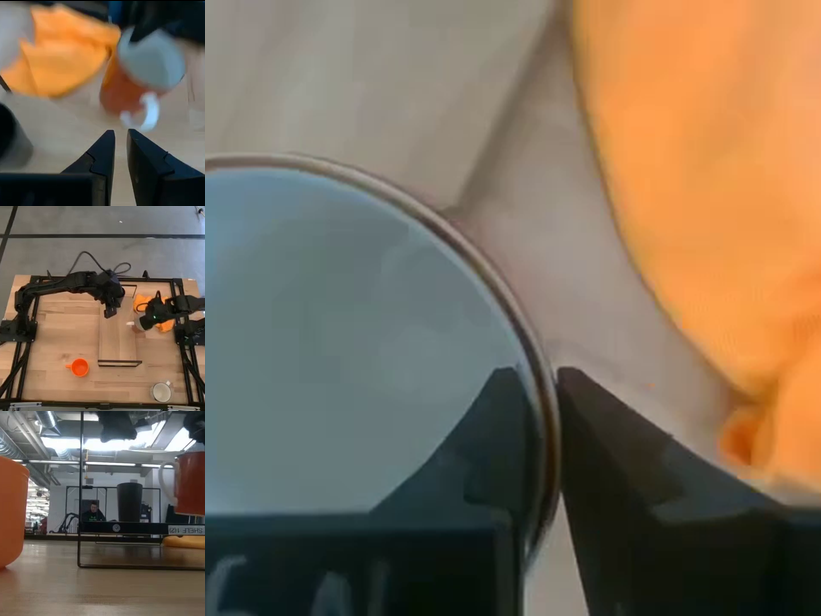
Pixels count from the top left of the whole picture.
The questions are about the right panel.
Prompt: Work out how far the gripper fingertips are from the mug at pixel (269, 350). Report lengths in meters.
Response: 0.053m

